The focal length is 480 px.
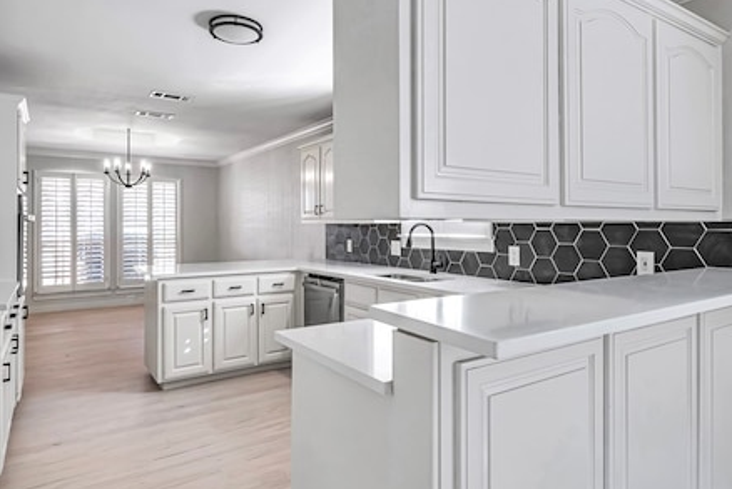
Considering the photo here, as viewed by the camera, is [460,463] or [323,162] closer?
[460,463]

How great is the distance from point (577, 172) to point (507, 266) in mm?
1677

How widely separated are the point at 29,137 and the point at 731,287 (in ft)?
23.2

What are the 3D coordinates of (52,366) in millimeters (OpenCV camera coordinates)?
(-2738, 1054, 4333)

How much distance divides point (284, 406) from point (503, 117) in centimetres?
277

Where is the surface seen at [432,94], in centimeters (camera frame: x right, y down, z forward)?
(16, -36, 114)

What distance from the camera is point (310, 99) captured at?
13.7ft

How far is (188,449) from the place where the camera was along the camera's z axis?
2.81m

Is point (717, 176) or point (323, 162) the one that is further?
point (323, 162)

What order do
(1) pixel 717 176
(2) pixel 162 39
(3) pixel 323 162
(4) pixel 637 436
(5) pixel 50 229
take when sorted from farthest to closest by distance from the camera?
(5) pixel 50 229 > (3) pixel 323 162 > (2) pixel 162 39 > (1) pixel 717 176 > (4) pixel 637 436

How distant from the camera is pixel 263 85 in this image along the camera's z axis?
3760mm

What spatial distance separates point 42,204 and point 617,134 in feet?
24.8

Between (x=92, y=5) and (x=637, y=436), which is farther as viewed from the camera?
(x=92, y=5)

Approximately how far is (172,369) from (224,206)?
15.2ft

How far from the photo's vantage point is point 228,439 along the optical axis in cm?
294

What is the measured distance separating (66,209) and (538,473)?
758cm

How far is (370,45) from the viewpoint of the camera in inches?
47.0

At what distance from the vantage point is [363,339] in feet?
5.29

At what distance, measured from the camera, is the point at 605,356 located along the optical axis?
4.63 ft

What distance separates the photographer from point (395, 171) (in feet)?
3.70

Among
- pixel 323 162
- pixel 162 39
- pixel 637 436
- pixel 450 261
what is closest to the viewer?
pixel 637 436

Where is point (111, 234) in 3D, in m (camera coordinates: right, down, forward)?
(-3.87, -0.17, 7.39)

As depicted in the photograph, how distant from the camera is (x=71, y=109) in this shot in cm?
453
